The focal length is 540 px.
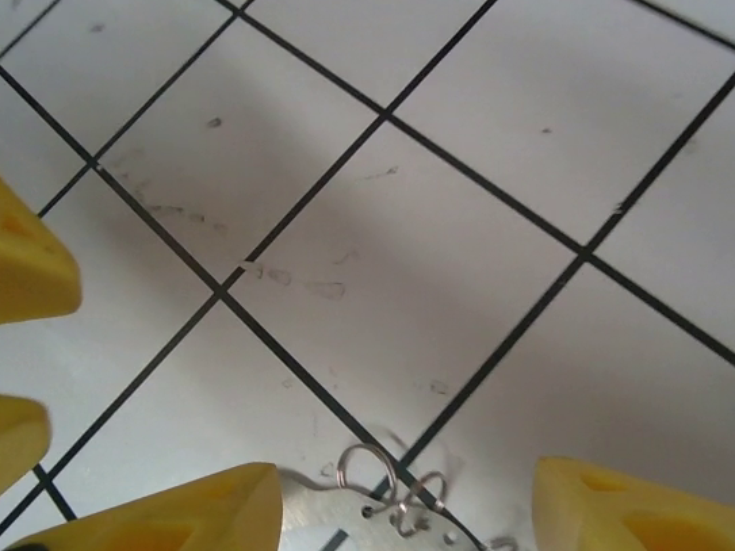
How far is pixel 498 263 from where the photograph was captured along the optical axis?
194 mm

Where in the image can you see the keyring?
(367, 471)

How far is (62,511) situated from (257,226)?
0.133m

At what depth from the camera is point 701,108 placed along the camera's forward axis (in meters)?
0.193

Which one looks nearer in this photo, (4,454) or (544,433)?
(4,454)

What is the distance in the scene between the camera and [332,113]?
23.3cm

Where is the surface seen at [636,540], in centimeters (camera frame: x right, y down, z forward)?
(3.2, 3.2, 6.1)

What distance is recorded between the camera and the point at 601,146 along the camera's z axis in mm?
198

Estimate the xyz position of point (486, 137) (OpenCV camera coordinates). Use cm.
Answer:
(4.7, -5.5, 21.1)

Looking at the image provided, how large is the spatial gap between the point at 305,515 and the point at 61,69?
0.827 feet

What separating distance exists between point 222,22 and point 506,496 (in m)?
0.246

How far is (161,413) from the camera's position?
209 millimetres

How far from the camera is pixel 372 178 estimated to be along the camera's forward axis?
218 mm

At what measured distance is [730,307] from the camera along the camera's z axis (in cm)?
17.0

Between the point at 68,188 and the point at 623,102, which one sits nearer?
the point at 623,102

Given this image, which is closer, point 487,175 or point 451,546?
point 451,546

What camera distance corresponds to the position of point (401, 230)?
0.682 ft

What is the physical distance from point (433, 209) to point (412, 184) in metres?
0.014
